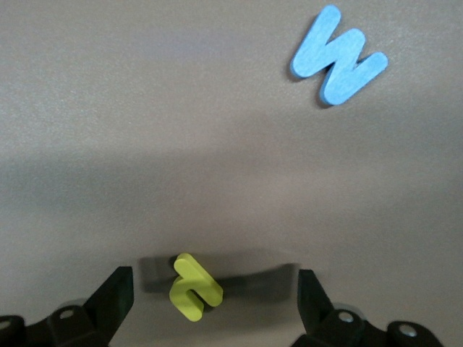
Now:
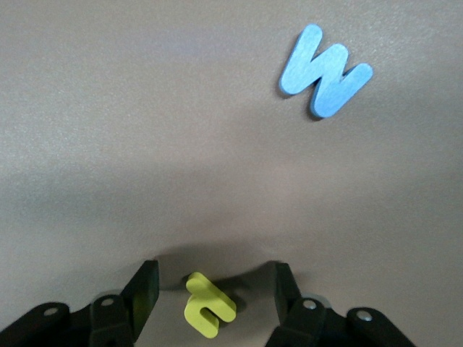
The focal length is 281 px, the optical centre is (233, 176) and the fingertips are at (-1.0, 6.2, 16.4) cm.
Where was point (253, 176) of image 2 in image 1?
[254, 159]
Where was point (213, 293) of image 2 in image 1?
[201, 275]
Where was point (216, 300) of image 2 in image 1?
[203, 283]
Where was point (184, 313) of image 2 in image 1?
[170, 294]
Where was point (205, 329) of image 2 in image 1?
[189, 311]
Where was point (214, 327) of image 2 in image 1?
[199, 311]
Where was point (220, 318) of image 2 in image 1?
[205, 302]
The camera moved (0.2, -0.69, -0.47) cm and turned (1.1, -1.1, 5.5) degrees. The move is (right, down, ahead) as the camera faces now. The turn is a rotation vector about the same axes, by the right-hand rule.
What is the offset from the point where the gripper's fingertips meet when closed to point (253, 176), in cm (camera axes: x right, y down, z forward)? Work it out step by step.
In image 1: (254, 159)
Lens distortion: small
Corrected for the turn = (254, 159) rotated by (-1.1, 1.1, -5.5) degrees = (258, 162)
Parallax in y = 162 - 176 = -14 px
Pixels from centre = 162 - 176 = -14 px
Depth = (focal length × move down - pixels from centre × move ahead) / parallax = (281 × (-0.69) - (-14) × (-0.47)) / (-14) = (-193.89 - 6.58) / (-14) = -200.47 / (-14) = 14.3 cm
Right of the camera = (x - centre x) × depth / focal length = (253 - 233) × 14.3 / 281 = 1.0 cm
Down from the camera = (y - centre y) × depth / focal length = (176 - 176) × 14.3 / 281 = 0.0 cm
From the fingertips = (right, down, depth) - fingertips = (1.0, 0.0, 14.3) - (-1.0, 6.2, 16.4) = (2.0, -6.2, -2.1) cm
Between the fingers? no
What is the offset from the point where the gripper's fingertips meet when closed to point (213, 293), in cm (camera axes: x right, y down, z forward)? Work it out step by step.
In image 1: (201, 275)
Lens distortion: small
Corrected for the turn = (201, 275) rotated by (-1.1, 1.1, -5.5) degrees = (216, 283)
Parallax in y = 283 - 293 = -10 px
Pixels from centre = 283 - 176 = 107 px
Depth = (focal length × move down - pixels from centre × move ahead) / parallax = (281 × (-0.69) - 107 × (-0.47)) / (-10) = (-193.89 - (-50.29)) / (-10) = -143.6 / (-10) = 14.4 cm
Right of the camera = (x - centre x) × depth / focal length = (213 - 233) × 14.4 / 281 = -1.0 cm
Down from the camera = (y - centre y) × depth / focal length = (293 - 176) × 14.4 / 281 = 6.0 cm
From the fingertips = (right, down, depth) - fingertips = (-1.0, 6.0, 14.4) - (-1.0, 6.2, 16.4) = (0.0, -0.2, -2.0) cm
Between the fingers? yes
